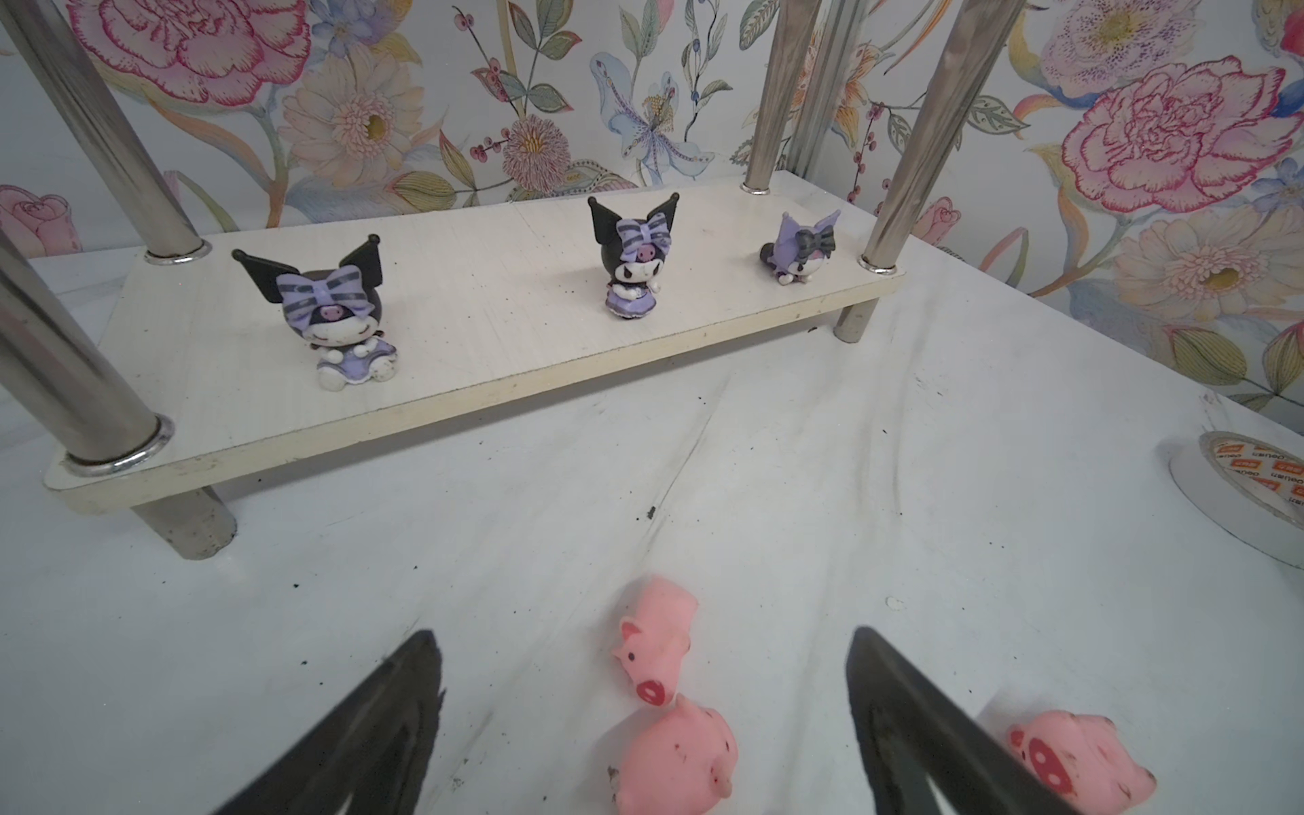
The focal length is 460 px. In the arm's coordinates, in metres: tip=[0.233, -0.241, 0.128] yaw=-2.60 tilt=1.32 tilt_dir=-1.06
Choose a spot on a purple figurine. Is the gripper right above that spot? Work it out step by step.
Purple figurine: pixel (803, 247)
Where the gripper would land: (603, 798)
Offset right in the image ~ 0.113 m
Offset up in the image ~ 0.253 m
Image right, in the arm's axes = (cos(yaw), sin(yaw)) = (cos(-2.60), sin(-2.60)) = (-0.857, -0.516)
Image up, in the arm's axes = (-sin(yaw), cos(yaw)) = (0.516, -0.857)
Move = offset right * image right + offset up * image up = 0.113 * (-0.857, -0.516) + 0.253 * (0.516, -0.857) = (0.034, -0.275) m
Goal = tip + move = (0.233, -0.241) + (0.034, -0.275) = (0.267, -0.516) m
Length of the move = sqrt(0.034**2 + (-0.275)**2) = 0.277 m
Lined up (within 0.02 m)? 0.277 >= 0.02, so no
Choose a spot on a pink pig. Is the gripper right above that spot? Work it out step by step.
Pink pig: pixel (654, 632)
Where the gripper would land: (603, 798)
Offset right in the image ~ 0.016 m
Offset up in the image ~ 0.045 m
Image right, in the arm's axes = (cos(yaw), sin(yaw)) = (cos(-2.60), sin(-2.60)) = (-0.857, -0.516)
Image up, in the arm's axes = (-sin(yaw), cos(yaw)) = (0.516, -0.857)
Move = offset right * image right + offset up * image up = 0.016 * (-0.857, -0.516) + 0.045 * (0.516, -0.857) = (0.010, -0.047) m
Goal = tip + move = (0.233, -0.241) + (0.010, -0.047) = (0.243, -0.288) m
Length of the move = sqrt(0.010**2 + (-0.047)**2) = 0.048 m
Lined up (within 0.02 m)? 0.048 >= 0.02, so no
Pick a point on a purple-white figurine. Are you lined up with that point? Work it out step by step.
Purple-white figurine: pixel (636, 239)
Where the gripper would land: (603, 798)
Offset right in the image ~ -0.002 m
Offset up in the image ~ 0.195 m
Image right, in the arm's axes = (cos(yaw), sin(yaw)) = (cos(-2.60), sin(-2.60)) = (-0.857, -0.516)
Image up, in the arm's axes = (-sin(yaw), cos(yaw)) = (0.516, -0.857)
Move = offset right * image right + offset up * image up = -0.002 * (-0.857, -0.516) + 0.195 * (0.516, -0.857) = (0.102, -0.166) m
Goal = tip + move = (0.233, -0.241) + (0.102, -0.166) = (0.335, -0.407) m
Length of the move = sqrt(0.102**2 + (-0.166)**2) = 0.195 m
Lined up (within 0.02 m)? 0.195 >= 0.02, so no
